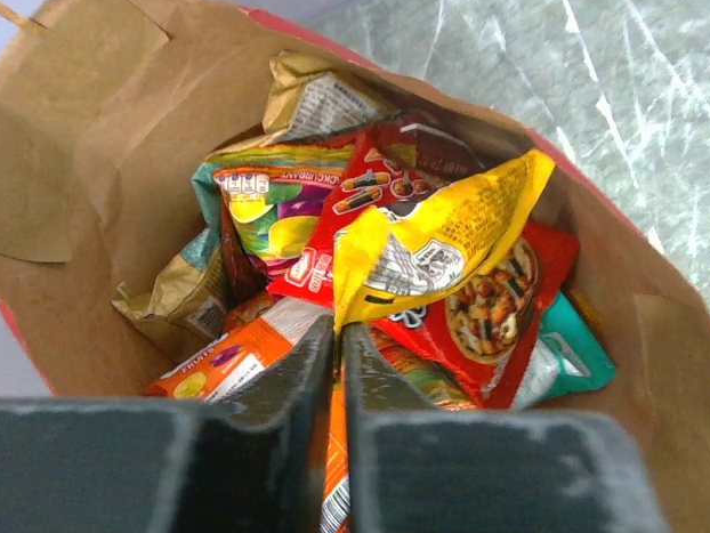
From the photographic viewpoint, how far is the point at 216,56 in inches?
9.95

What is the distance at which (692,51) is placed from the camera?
0.355 m

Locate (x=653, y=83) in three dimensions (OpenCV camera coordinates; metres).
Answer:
(0.243, -0.149, 0.359)

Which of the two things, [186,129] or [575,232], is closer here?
[575,232]

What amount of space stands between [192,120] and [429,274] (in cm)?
20.1

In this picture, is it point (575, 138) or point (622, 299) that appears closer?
point (622, 299)

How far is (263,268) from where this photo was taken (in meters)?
0.287

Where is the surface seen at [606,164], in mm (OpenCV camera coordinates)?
(208, -84, 365)

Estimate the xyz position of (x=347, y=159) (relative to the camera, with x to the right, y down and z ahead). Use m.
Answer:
(-0.004, -0.065, 0.274)

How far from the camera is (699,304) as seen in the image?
13.4 centimetres

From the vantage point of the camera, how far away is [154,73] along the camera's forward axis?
243mm

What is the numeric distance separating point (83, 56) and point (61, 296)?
117mm

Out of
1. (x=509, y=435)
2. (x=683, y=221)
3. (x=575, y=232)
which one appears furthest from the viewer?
(x=683, y=221)

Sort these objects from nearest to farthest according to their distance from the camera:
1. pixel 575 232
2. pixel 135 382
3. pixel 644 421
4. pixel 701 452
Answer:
1. pixel 701 452
2. pixel 644 421
3. pixel 575 232
4. pixel 135 382

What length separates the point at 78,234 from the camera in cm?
23.8

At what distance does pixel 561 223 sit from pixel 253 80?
0.202 meters

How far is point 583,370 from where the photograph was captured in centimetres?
21.9

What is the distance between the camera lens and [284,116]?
0.923 ft

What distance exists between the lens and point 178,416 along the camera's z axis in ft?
0.132

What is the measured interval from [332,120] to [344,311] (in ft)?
0.614

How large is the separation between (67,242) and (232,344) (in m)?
0.099

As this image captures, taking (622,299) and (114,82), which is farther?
(114,82)

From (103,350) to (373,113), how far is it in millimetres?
213
